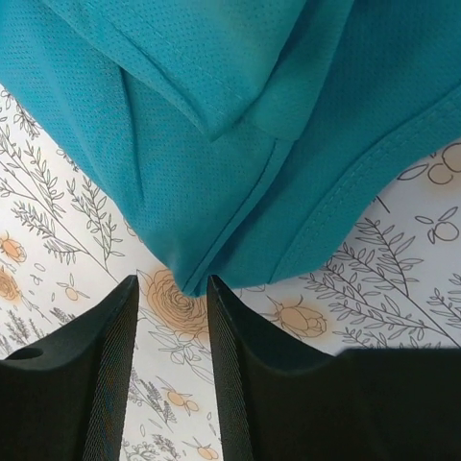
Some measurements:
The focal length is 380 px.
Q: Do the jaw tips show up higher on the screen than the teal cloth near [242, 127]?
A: no
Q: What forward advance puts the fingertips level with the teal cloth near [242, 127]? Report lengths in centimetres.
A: 1.9
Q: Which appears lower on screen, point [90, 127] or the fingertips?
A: the fingertips
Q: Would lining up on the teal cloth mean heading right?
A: yes
